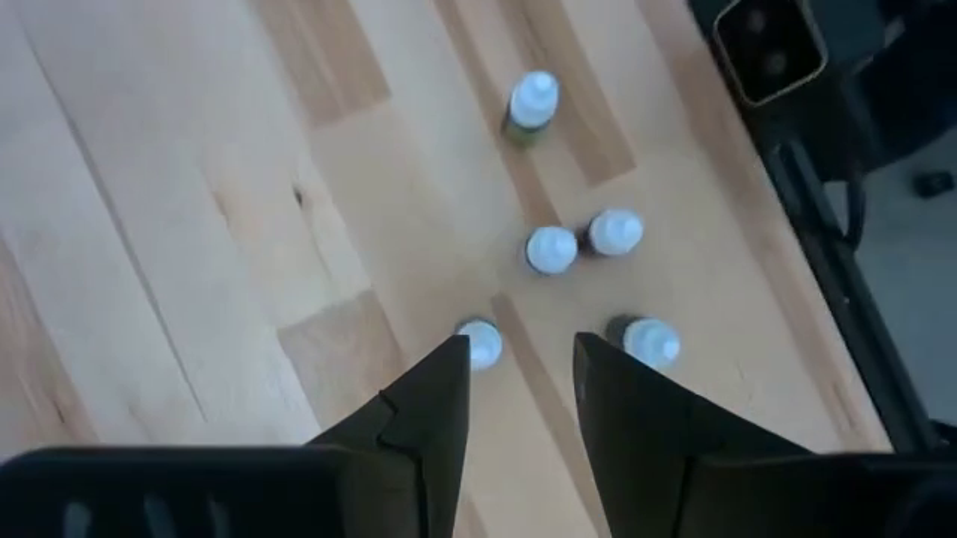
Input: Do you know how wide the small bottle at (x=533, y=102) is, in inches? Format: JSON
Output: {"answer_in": 0.7}
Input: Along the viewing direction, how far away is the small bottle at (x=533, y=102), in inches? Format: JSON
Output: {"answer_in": 7.0}
